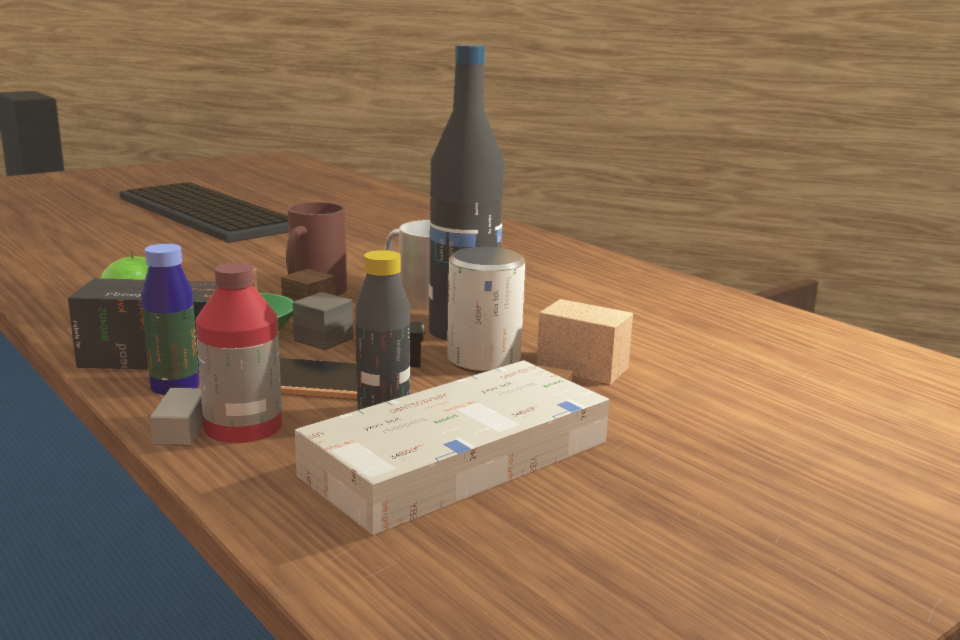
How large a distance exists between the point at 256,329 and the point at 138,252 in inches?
24.54

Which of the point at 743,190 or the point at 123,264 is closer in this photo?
the point at 123,264

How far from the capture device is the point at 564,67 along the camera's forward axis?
3341 millimetres

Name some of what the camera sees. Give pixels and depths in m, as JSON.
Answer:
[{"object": "bottle", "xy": [169, 321], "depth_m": 0.840}]

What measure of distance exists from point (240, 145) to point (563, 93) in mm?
1371

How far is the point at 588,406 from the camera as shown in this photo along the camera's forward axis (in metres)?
0.768

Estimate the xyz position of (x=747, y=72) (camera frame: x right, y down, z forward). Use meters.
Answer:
(0.885, -0.818, 3.146)

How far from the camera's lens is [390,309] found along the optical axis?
782 millimetres

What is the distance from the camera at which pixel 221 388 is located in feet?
2.501

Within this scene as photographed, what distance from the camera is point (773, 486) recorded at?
2.410 ft

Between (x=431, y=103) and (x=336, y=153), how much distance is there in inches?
17.97

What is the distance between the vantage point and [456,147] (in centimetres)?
94.9

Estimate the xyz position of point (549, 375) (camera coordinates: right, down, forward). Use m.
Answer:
(0.060, 0.048, 0.825)

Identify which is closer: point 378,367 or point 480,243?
point 378,367

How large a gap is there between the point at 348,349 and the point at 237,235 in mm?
460

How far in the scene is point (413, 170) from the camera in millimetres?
3654

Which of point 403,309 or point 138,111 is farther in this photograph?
point 138,111

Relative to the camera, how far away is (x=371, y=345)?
0.791 meters
